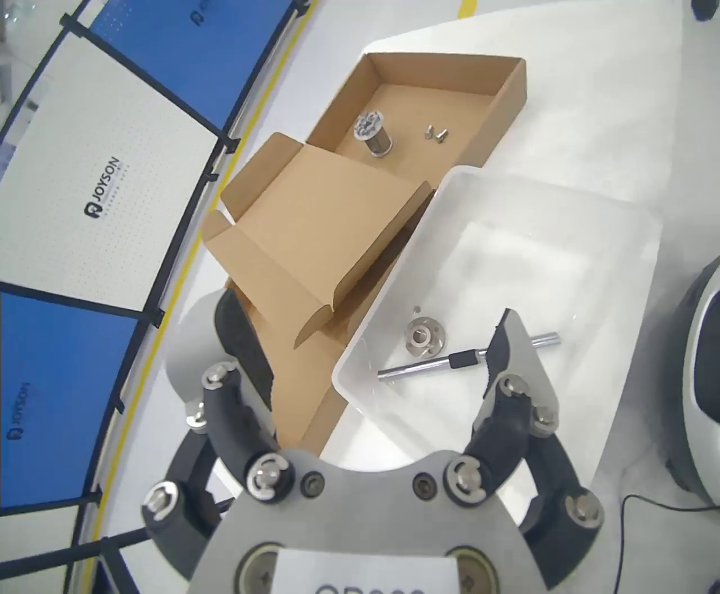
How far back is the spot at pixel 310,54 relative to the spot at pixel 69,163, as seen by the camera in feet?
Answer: 1.5 feet
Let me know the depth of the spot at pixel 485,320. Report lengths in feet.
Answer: 1.1 feet
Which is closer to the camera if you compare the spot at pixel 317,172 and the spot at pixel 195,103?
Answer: The spot at pixel 317,172
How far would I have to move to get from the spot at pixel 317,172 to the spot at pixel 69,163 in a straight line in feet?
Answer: 5.6 feet
